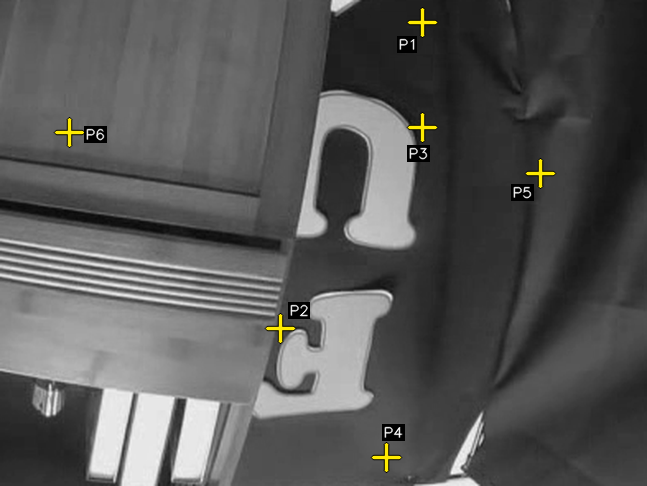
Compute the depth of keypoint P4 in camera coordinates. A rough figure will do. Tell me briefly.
From the viewpoint of this photo, keypoint P4 is 117 cm away.

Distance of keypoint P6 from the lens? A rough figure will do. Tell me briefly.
Along the camera's viewing axis, keypoint P6 is 35 cm out.

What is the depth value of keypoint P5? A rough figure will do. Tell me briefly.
Looking through the camera, keypoint P5 is about 102 cm away.

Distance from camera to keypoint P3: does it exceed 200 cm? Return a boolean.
False

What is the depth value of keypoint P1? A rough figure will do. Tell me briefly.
Keypoint P1 appears at a camera distance of 100 cm.

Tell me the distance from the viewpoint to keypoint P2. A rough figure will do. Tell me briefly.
Seen from the camera, keypoint P2 lies at a depth of 99 cm.

